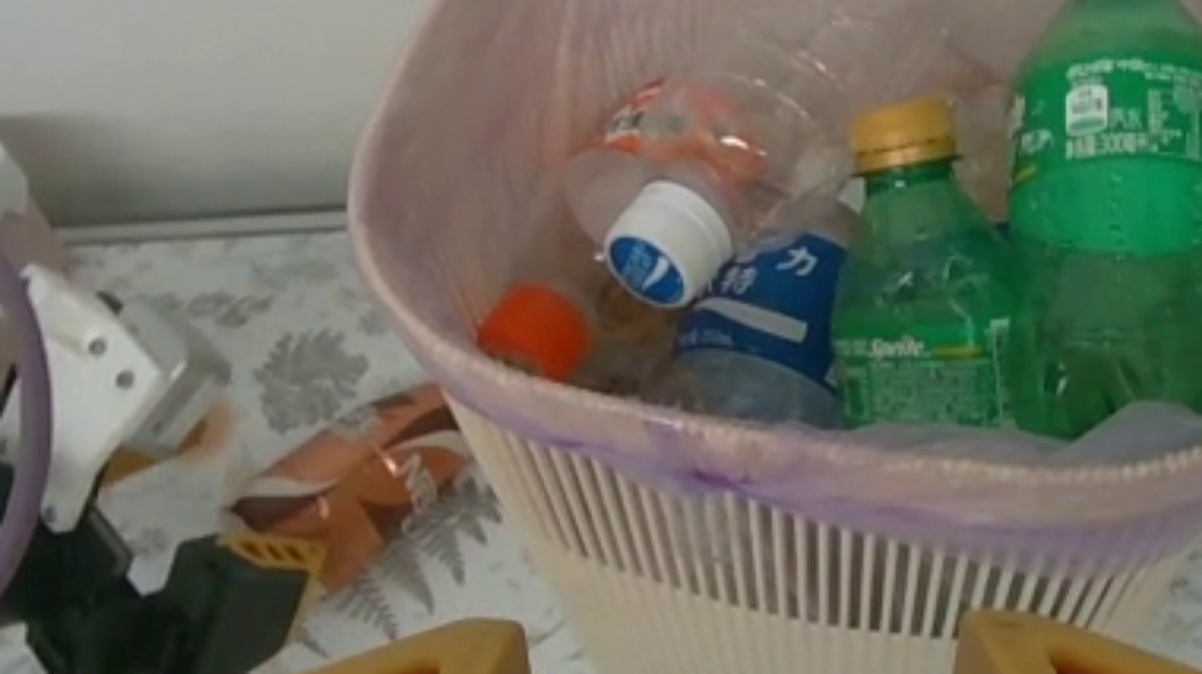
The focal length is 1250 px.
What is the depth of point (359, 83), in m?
0.69
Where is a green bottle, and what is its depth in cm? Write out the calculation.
Pixel: (925, 292)
Edge pixels: (849, 262), (1007, 262)
Apparent size = 1007 - 849 = 158 px
Real size ≈ 4.5 cm
Depth = focal length × real size / apparent size = 1250 × 4.5 / 158 = 35.6 cm
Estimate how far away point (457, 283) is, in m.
0.36
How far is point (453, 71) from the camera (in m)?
0.36
